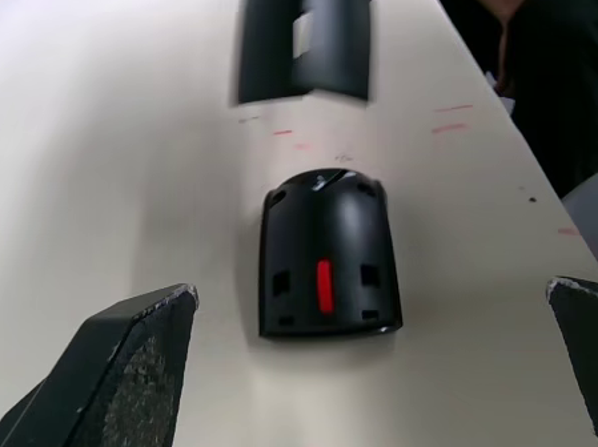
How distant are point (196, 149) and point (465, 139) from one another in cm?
16.4

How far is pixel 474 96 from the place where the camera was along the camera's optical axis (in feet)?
1.097

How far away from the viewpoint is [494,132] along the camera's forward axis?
0.303 meters

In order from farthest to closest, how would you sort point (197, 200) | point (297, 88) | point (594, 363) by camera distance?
point (197, 200) → point (297, 88) → point (594, 363)

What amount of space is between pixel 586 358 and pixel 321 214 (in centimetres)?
14.8

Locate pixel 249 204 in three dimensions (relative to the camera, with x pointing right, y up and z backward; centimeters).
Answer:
(-2.6, 1.0, -28.8)

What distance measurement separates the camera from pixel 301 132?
1.081ft

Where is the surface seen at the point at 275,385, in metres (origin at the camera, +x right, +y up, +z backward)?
(-0.009, -0.065, -0.208)

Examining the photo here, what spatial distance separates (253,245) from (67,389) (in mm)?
203

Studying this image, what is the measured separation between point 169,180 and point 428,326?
0.178m

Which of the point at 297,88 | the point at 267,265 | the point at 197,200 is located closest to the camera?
the point at 297,88

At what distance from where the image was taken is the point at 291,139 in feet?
1.071

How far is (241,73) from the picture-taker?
188 mm

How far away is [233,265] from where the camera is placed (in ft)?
0.848

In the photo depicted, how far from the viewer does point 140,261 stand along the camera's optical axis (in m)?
0.270

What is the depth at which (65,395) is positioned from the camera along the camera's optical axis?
6.2 cm

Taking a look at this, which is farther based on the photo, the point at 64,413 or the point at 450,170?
the point at 450,170

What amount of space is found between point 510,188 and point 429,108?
0.088 meters

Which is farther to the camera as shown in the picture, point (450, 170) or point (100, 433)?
point (450, 170)

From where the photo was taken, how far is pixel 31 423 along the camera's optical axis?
5.9 cm

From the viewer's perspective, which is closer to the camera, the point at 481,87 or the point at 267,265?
the point at 267,265

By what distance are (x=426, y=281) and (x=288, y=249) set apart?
0.065m

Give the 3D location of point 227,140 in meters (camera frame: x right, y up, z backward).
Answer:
(-0.045, 0.052, -0.336)
